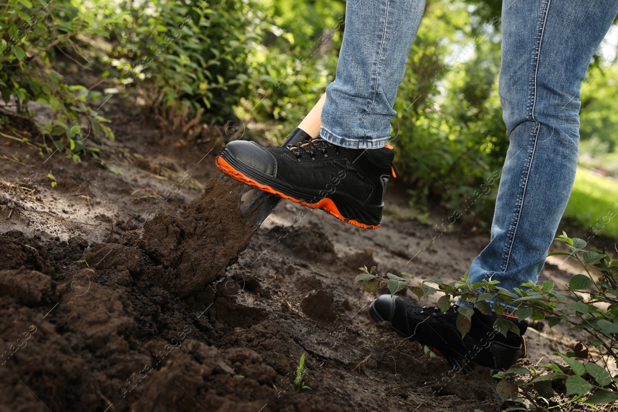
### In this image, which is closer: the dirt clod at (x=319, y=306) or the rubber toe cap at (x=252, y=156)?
the rubber toe cap

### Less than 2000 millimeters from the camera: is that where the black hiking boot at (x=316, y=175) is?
yes

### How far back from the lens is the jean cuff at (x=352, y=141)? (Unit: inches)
40.9 inches

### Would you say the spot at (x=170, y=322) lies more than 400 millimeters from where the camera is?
yes

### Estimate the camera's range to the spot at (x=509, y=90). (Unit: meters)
1.061 meters

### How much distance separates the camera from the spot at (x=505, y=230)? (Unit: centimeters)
104.0 centimeters

